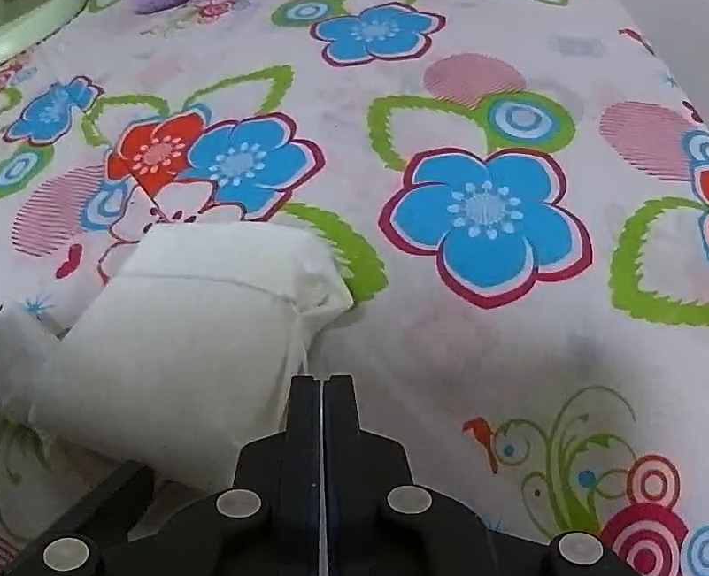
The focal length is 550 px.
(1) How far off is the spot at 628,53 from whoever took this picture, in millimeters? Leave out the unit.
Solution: 276
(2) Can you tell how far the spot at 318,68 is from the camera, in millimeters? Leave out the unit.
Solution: 291
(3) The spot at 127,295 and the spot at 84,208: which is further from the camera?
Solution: spot at 84,208
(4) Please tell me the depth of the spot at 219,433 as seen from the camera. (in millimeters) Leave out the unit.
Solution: 134
